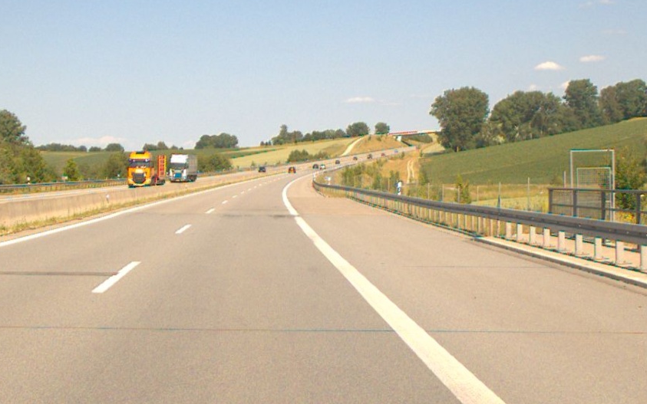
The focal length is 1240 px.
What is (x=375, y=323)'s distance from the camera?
13290 millimetres

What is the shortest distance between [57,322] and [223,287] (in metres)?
4.72

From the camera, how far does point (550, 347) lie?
11467mm

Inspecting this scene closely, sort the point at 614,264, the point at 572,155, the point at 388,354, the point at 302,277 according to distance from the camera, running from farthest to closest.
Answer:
the point at 572,155, the point at 614,264, the point at 302,277, the point at 388,354

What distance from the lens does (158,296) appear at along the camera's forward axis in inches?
633

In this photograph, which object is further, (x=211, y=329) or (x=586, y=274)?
(x=586, y=274)

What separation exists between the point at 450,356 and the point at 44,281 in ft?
28.3

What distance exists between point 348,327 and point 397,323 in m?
0.57

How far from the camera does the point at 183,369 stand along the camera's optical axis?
32.6ft

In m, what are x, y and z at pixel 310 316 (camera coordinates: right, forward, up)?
(-0.15, 13.79, -1.21)

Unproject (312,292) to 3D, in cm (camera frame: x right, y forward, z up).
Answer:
(-15, 1669, -116)

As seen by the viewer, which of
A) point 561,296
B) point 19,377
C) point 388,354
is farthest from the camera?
point 561,296

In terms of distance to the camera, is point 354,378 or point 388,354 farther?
point 388,354

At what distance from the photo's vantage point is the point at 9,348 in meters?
10.9

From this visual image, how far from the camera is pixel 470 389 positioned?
360 inches

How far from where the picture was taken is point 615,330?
41.9ft

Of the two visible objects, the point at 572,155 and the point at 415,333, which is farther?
the point at 572,155

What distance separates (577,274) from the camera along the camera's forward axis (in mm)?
20263

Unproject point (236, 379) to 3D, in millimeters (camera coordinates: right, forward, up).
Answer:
(-672, 9499, -1296)

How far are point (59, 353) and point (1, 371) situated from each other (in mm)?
1087

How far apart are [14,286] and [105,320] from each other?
433 cm

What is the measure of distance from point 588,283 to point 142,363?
32.8ft

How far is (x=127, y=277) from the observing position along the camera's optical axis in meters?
19.0
